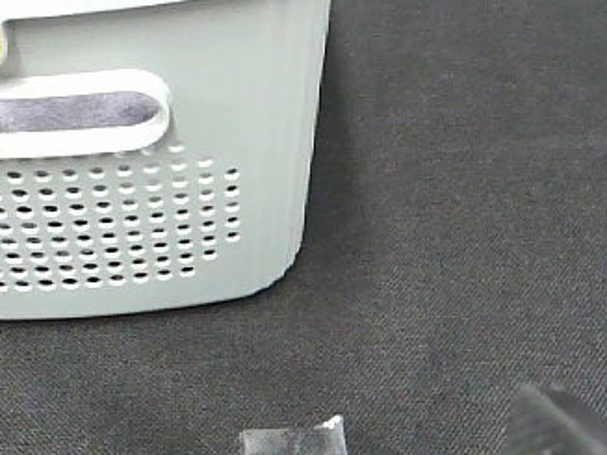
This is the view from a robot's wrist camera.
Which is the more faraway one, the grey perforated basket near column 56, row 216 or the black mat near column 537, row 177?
My answer is the black mat.
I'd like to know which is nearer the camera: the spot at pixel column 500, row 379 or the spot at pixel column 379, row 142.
The spot at pixel column 500, row 379 is closer to the camera.
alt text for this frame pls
A wrist camera view of the corner of a pale grey plastic basket on dark cloth, with gripper tips at the bottom edge.
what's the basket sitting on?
dark woven fabric surface
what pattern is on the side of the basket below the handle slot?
rows of small oval holes
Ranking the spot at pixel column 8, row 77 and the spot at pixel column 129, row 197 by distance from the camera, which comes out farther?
It's the spot at pixel column 129, row 197.
